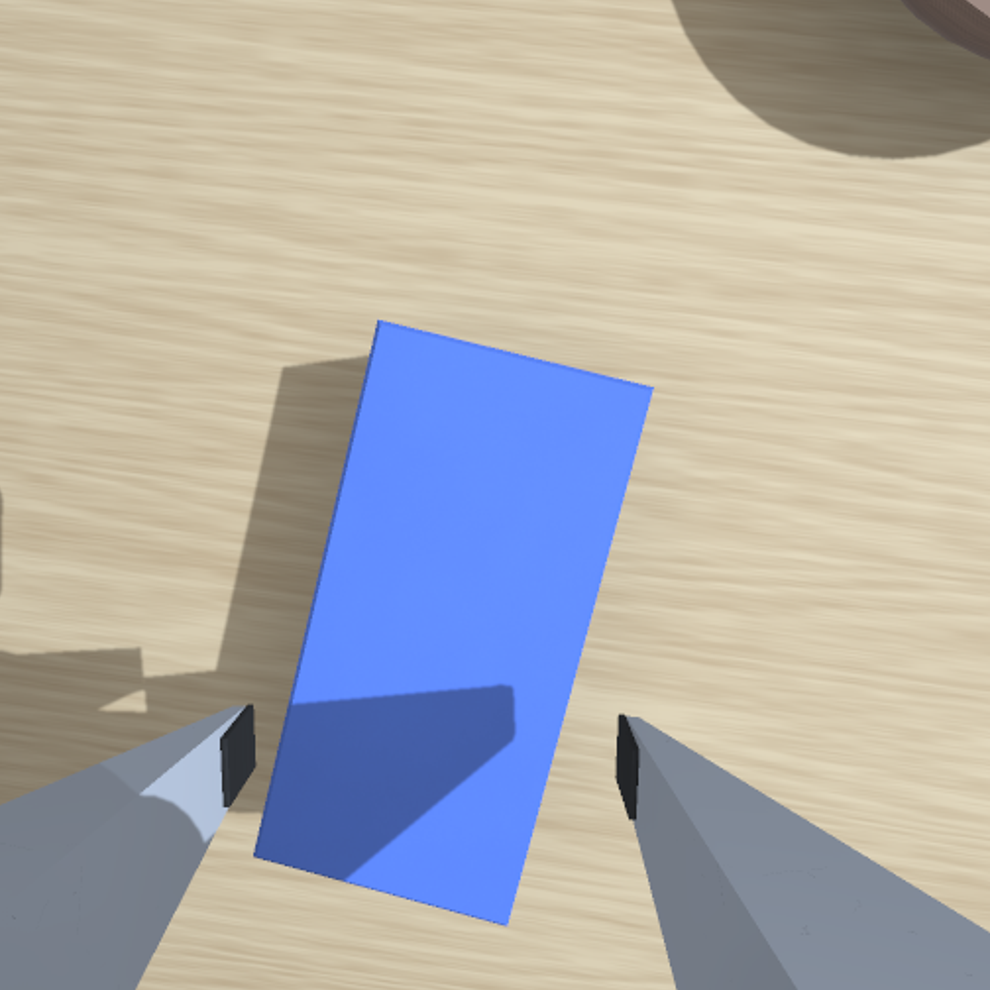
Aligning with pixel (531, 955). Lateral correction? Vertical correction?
right 24 millimetres, down 105 millimetres
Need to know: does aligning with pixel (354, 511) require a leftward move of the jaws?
yes
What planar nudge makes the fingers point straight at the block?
right 1 millimetre, up 14 millimetres
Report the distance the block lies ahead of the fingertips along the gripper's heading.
31 millimetres
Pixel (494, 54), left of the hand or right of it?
right
